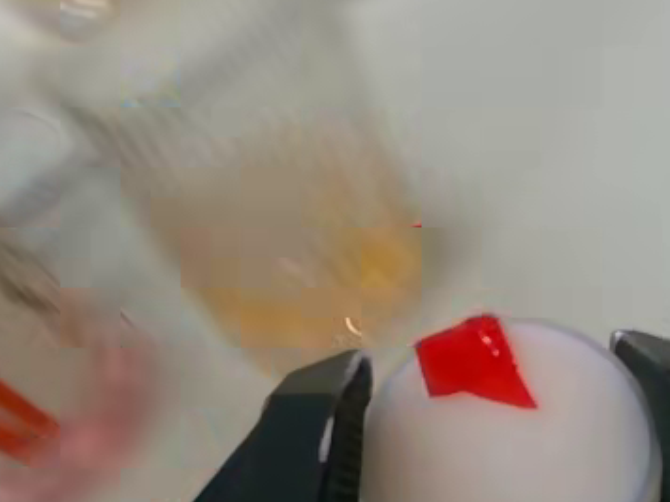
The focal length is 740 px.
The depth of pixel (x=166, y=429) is 0.223 m.
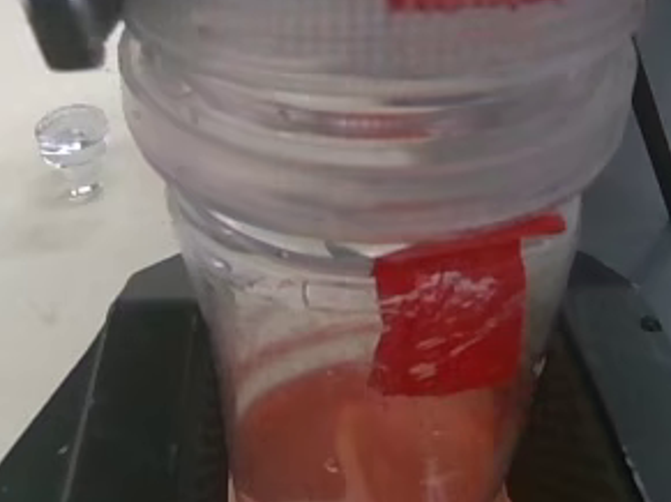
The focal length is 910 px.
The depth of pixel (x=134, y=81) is 0.060 m.
